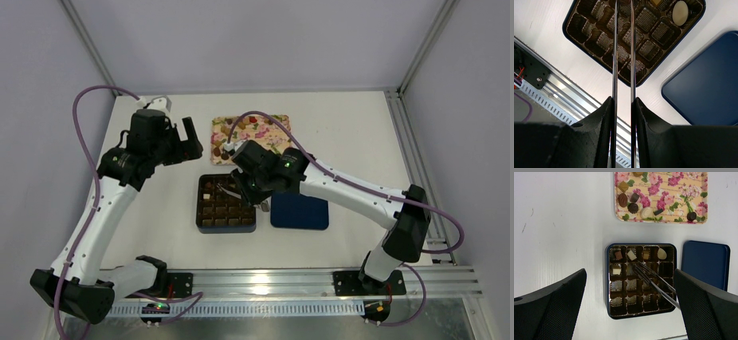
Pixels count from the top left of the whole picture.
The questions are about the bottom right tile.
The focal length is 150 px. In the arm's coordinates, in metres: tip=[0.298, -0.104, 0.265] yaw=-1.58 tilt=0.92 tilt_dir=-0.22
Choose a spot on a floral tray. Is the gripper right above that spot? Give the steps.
Floral tray: at (662, 194)
Going straight down, the gripper lands at: (607, 265)
Gap right in the picture ≈ 0.160 m
Gap up in the picture ≈ 0.203 m
Picture right, in the arm's axes = (cos(yaw), sin(yaw)) = (cos(-1.58), sin(-1.58)) = (-0.009, -1.000)
Picture up, in the arm's axes = (-sin(yaw), cos(yaw)) = (1.000, -0.009)
Move = gap right × picture right + gap up × picture up = 0.160 × (-0.009, -1.000) + 0.203 × (1.000, -0.009) = (0.202, -0.162) m
New position = tip + move = (0.298, -0.104) + (0.202, -0.162) = (0.500, -0.266) m
Distance to move = √(0.202² + (-0.162)²) = 0.259 m
Lined up (within 0.02 m)? 0.259 ≥ 0.02, so no
